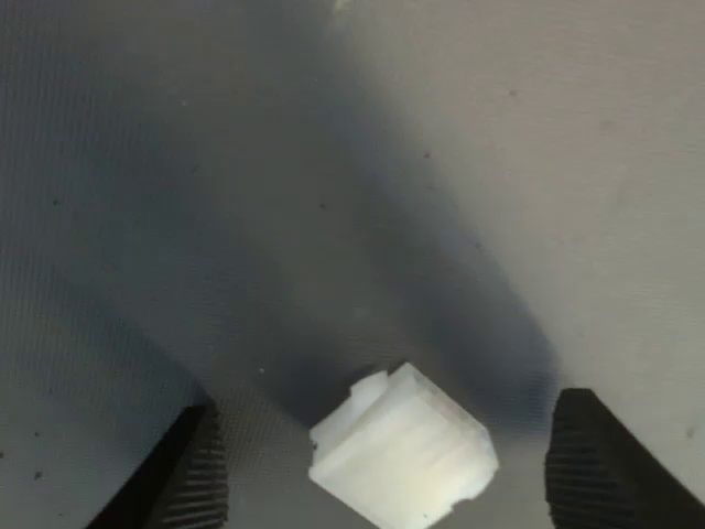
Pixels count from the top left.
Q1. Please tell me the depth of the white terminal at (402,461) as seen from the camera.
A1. around 110 millimeters

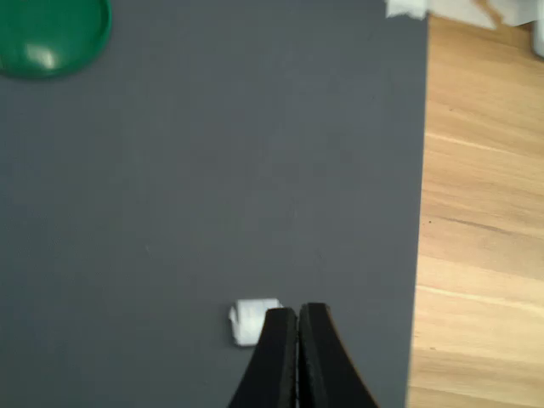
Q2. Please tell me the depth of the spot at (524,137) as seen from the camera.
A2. around 385 millimeters

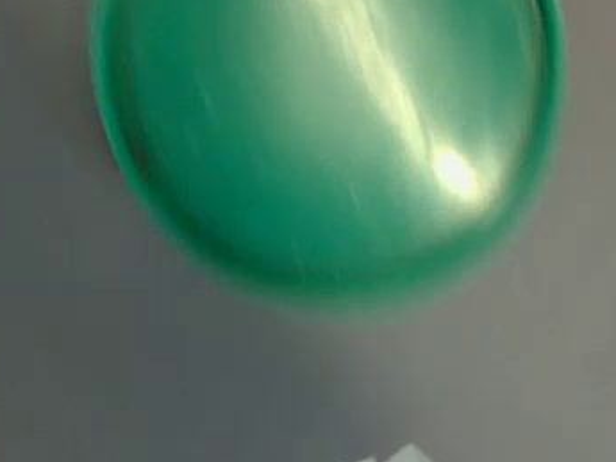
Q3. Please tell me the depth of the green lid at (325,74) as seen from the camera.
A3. around 203 millimeters

